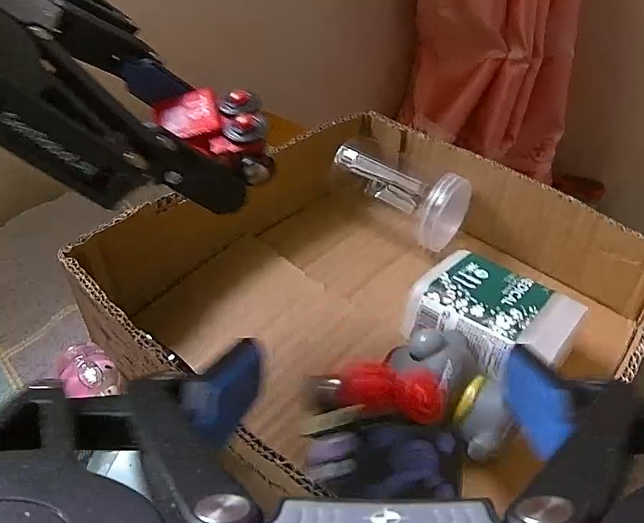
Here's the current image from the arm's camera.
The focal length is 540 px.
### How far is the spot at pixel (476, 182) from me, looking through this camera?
35.9 cm

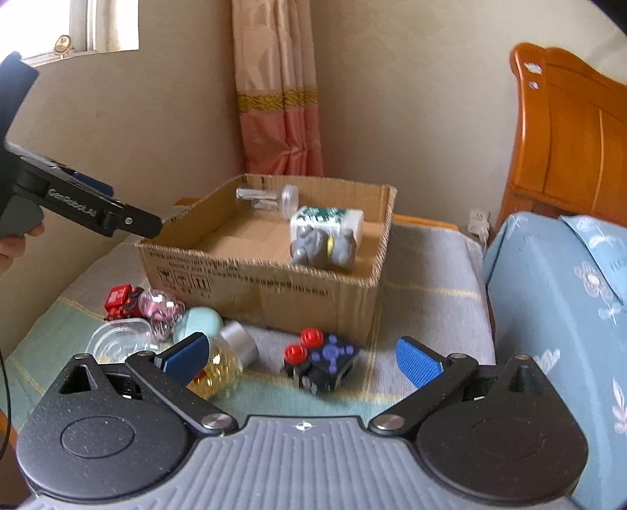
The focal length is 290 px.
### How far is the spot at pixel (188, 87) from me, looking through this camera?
58.1 cm

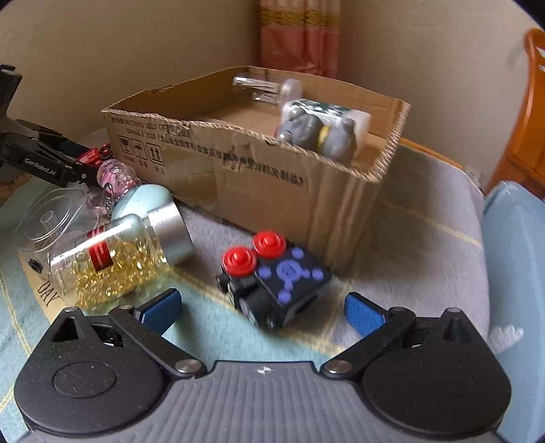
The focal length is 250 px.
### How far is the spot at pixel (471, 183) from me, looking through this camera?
27.1 cm

